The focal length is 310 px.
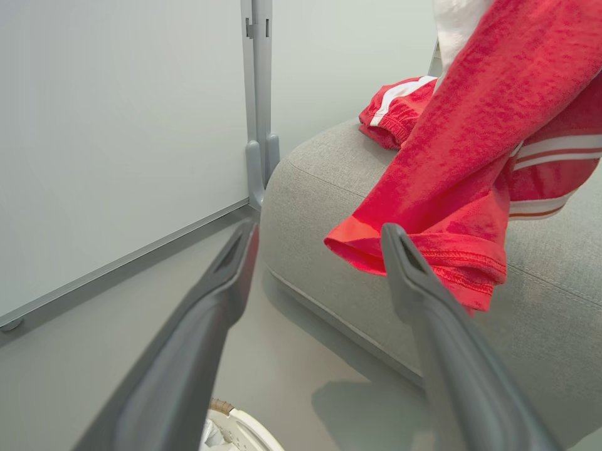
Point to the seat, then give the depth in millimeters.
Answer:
[568, 269], 308 millimeters

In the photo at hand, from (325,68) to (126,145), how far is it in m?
0.564

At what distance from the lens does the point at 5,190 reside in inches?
17.42

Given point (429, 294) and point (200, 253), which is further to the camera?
point (200, 253)

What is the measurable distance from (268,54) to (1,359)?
78.9cm

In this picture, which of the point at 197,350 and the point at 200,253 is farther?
the point at 200,253

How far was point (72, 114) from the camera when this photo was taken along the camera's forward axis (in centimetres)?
46.3

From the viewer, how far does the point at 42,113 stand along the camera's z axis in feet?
1.427

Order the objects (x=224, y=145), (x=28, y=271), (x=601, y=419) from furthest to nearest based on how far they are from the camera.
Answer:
(x=224, y=145), (x=28, y=271), (x=601, y=419)

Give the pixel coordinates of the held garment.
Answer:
(474, 157)

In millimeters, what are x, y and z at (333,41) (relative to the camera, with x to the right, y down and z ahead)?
(93, -510, 813)

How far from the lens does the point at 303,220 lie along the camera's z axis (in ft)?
1.512

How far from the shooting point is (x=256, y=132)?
760 mm

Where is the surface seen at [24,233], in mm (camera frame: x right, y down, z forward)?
(-441, 13, 486)

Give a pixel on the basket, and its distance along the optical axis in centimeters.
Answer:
[236, 432], 36.5 centimeters

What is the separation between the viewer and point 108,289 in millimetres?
667

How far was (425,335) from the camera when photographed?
0.070 m

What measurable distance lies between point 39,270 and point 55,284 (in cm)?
4.5

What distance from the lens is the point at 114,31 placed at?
1.488 feet

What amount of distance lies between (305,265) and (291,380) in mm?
210
